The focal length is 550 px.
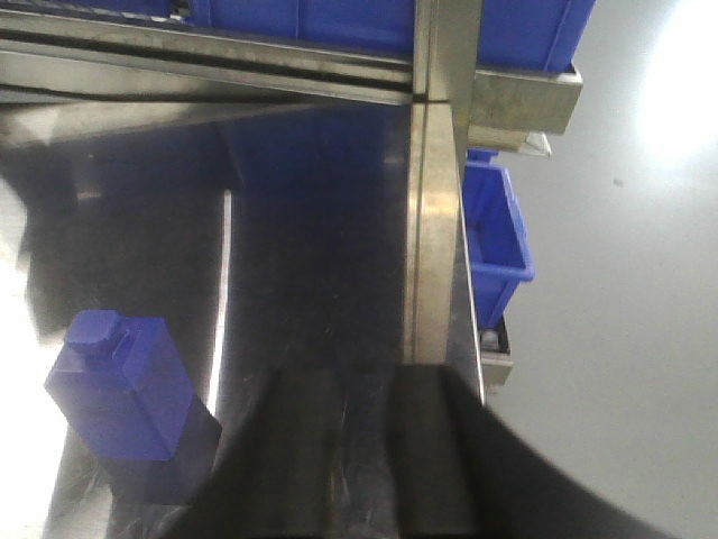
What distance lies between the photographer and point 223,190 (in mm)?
500

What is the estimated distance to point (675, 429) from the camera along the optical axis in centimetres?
110.1

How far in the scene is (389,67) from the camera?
2.048ft

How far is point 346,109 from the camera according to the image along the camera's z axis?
0.60 meters

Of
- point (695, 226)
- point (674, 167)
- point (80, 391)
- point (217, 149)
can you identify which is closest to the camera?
point (80, 391)

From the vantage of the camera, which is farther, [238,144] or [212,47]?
[212,47]

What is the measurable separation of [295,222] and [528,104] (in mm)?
339

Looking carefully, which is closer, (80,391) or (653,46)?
(80,391)

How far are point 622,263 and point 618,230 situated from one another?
0.14m

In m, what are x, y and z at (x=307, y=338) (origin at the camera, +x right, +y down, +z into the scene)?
(-0.034, 0.057, 0.366)

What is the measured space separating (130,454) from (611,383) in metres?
1.11

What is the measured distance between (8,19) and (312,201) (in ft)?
1.41

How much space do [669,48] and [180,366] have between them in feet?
8.91

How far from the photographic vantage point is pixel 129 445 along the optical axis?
0.967 ft

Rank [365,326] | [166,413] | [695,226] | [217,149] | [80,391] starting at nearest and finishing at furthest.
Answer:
[80,391], [166,413], [365,326], [217,149], [695,226]

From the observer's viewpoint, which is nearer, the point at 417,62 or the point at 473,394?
the point at 473,394

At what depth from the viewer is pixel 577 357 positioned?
48.80 inches

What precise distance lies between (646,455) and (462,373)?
0.92 meters

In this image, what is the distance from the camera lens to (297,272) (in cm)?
41.4

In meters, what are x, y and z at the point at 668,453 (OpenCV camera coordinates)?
(0.585, 0.384, 1.067)

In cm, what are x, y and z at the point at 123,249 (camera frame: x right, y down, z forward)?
(-18.6, -0.1, 44.2)

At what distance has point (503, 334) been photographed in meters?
1.08

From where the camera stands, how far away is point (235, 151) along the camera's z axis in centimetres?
54.8
